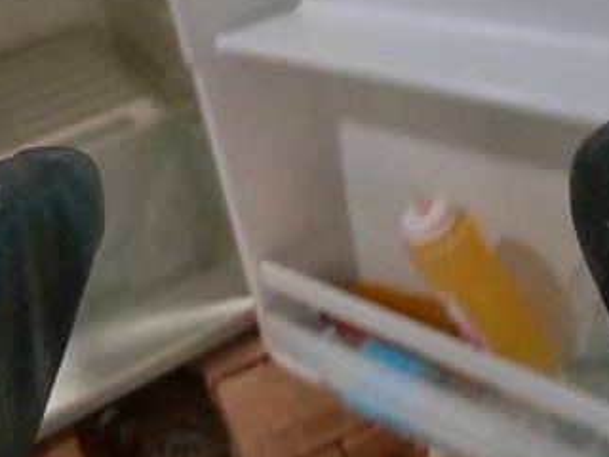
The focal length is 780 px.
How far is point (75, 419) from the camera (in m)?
0.84
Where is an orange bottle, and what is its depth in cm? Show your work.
Pixel: (476, 282)
Opposite edges: (415, 201), (536, 370)
Size in pixels = sqrt((536 - 415)**2 + (370 - 201)**2) = 208 px
True size ~ 15.4 cm
Depth = focal length * true size / size in pixels = 780 * 15.4 / 208 = 57.8 cm
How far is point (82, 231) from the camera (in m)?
0.09
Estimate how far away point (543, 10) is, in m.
0.46
